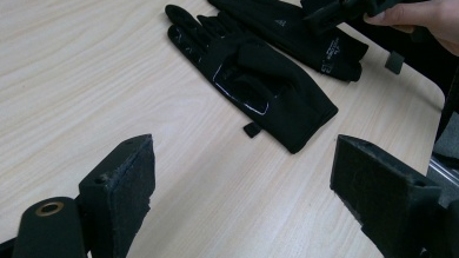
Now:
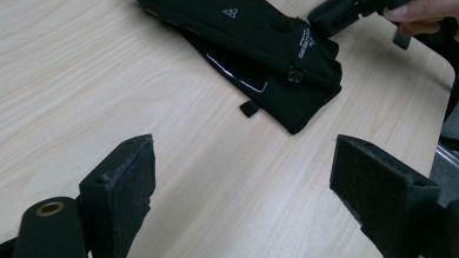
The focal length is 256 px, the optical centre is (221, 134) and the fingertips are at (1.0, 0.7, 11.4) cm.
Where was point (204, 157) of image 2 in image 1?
[209, 175]
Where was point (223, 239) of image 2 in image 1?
[226, 252]
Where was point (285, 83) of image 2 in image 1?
[286, 105]
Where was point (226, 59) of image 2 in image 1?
[230, 83]
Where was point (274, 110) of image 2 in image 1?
[275, 131]
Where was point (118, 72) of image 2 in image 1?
[132, 95]
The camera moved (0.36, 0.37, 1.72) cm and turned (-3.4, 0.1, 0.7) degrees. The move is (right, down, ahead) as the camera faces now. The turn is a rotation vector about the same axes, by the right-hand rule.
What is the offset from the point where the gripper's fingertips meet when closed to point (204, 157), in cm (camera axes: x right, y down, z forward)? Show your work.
In image 1: (209, 175)
Lens distortion: small
With the camera's turn undone = (209, 175) rotated by (3.4, -0.1, -0.7) degrees = (209, 160)
Disparity in x = 209 − 204 = 5 px, too small to triangulate
Depth ≈ 20.2 cm
Right of the camera = (x − centre x) × depth / focal length = (204 − 221) × 20.2 / 256 = -1.3 cm
Down from the camera = (y − centre y) × depth / focal length = (157 − 134) × 20.2 / 256 = 1.8 cm
From the fingertips = (right, down, depth) − fingertips = (-1.3, 1.8, 20.2) − (1.0, 0.7, 11.4) = (-2.3, 1.1, 8.8) cm
Between the fingers? no
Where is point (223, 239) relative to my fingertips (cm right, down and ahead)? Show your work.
In image 1: (226, 252)
Lens distortion: small
With the camera's turn undone = (226, 252) rotated by (3.4, -0.1, -0.7) degrees = (227, 234)
Disparity in y = 234 − 239 = -5 px, too small to triangulate
Depth ≈ 17.8 cm
Right of the camera = (x − centre x) × depth / focal length = (223 − 221) × 17.8 / 256 = 0.1 cm
Down from the camera = (y − centre y) × depth / focal length = (239 − 134) × 17.8 / 256 = 7.3 cm
From the fingertips = (right, down, depth) − fingertips = (0.1, 7.3, 17.8) − (1.0, 0.7, 11.4) = (-0.9, 6.6, 6.4) cm
Between the fingers? no
